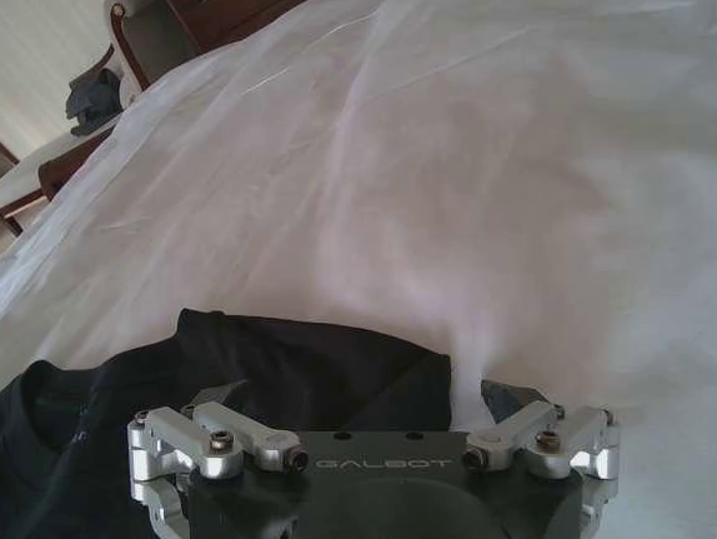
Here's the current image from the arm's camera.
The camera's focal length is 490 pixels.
Compared with the spot at [548, 463], is the spot at [98, 226] closer to the camera? Format: JSON
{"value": false}

Estimate depth: the spot at [8, 279]. In metres, please. Format: JSON
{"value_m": 0.615}

The spot at [149, 175] is it farther from camera than the spot at [116, 84]? Format: JSON
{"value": false}

